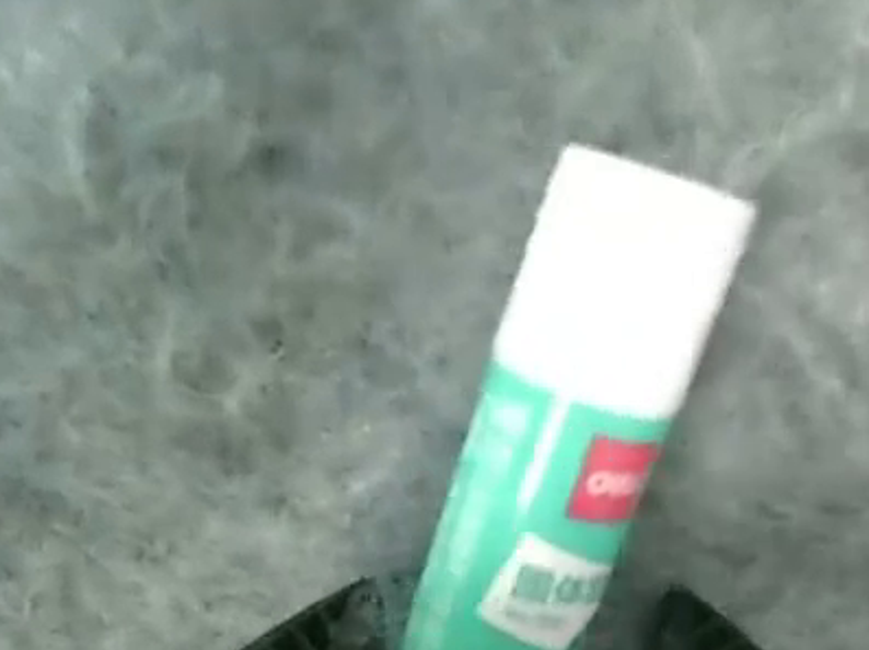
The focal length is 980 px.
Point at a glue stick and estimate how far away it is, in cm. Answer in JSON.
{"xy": [589, 419], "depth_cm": 11.4}
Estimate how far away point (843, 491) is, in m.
0.13
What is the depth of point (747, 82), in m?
0.12
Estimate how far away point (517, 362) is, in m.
0.12
